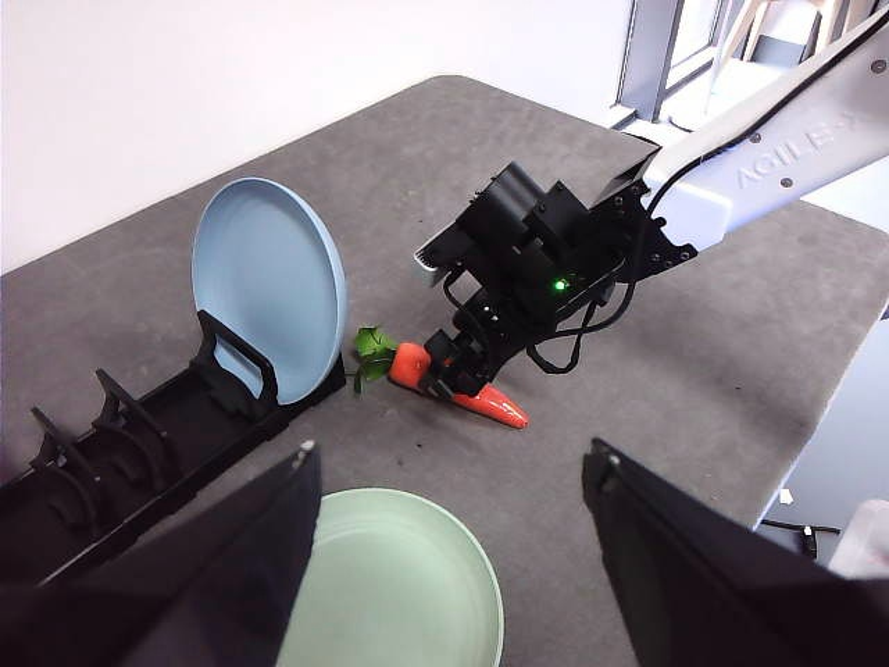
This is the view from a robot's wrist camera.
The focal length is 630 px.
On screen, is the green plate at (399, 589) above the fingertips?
No.
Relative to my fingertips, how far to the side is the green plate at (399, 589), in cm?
4.0 cm left.
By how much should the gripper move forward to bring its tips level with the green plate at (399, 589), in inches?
Around 10.0 in.
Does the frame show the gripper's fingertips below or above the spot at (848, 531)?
Above.
